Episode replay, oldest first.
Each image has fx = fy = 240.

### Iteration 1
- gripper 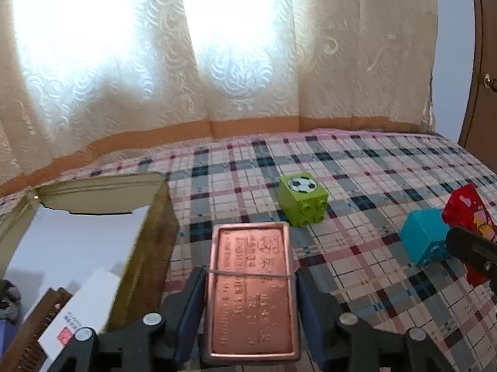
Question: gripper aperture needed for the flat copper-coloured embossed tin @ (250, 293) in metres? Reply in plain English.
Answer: 0.04 m or so.


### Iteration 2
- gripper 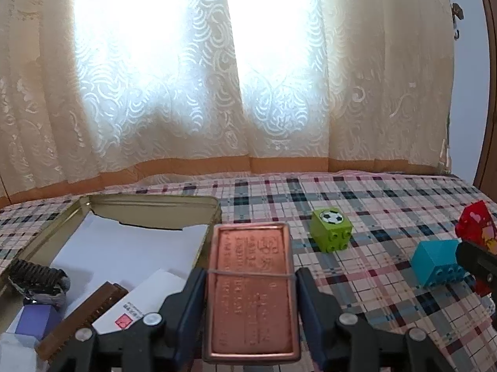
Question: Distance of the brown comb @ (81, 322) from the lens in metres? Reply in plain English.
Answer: Estimated at 0.13 m.

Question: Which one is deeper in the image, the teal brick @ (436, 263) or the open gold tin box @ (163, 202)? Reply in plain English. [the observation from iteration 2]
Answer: The open gold tin box, it's more distant.

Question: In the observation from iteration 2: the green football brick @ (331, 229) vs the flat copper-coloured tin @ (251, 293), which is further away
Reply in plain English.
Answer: The green football brick sits farther back.

